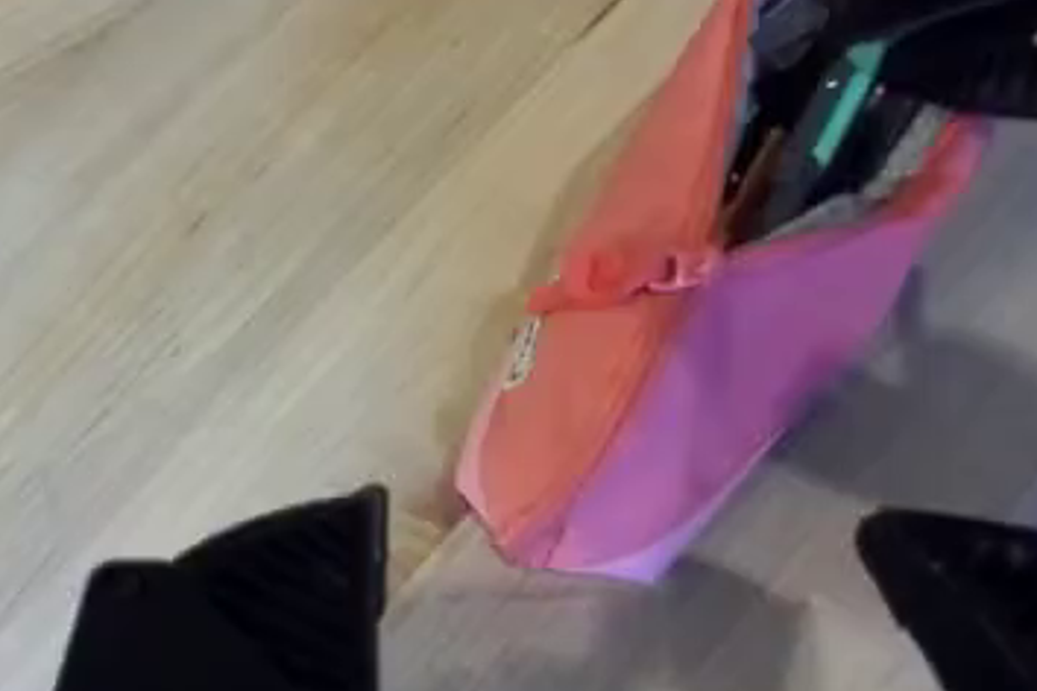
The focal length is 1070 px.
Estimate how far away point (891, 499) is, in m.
0.366
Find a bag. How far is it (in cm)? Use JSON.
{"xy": [684, 338], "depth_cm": 28.9}
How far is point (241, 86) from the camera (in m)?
0.409
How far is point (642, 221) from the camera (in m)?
0.299
